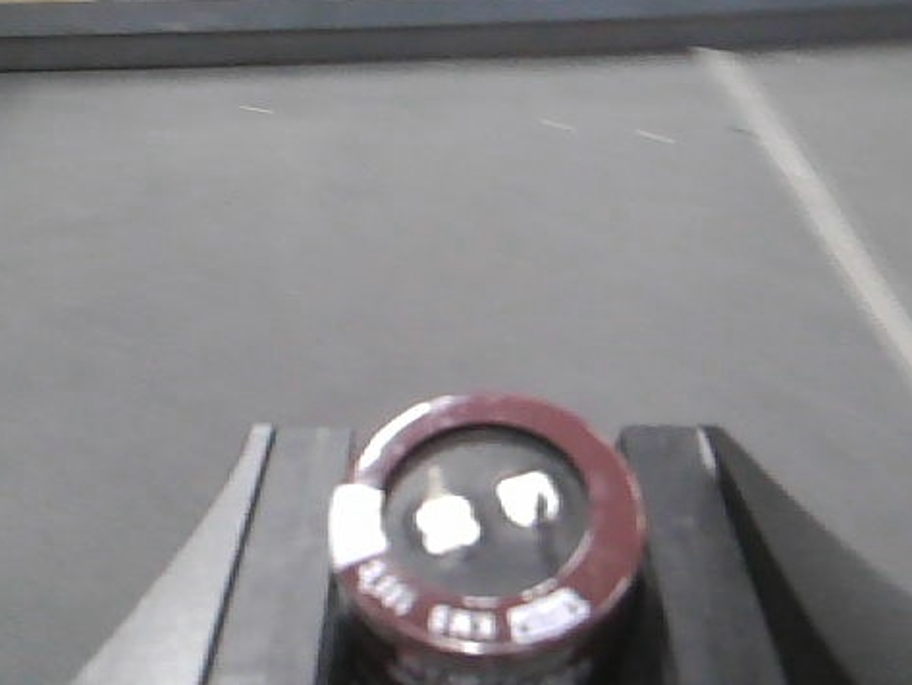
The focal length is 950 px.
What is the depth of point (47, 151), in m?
0.89
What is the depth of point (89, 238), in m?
0.76
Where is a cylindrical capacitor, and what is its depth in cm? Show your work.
Pixel: (488, 520)
Opposite edges: (332, 563), (639, 563)
Size in pixels = 639 - 332 = 307 px
Real size ≈ 2.8 cm
Depth = focal length · real size / size in pixels = 950 · 2.8 / 307 = 8.7 cm
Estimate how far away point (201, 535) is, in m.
0.09
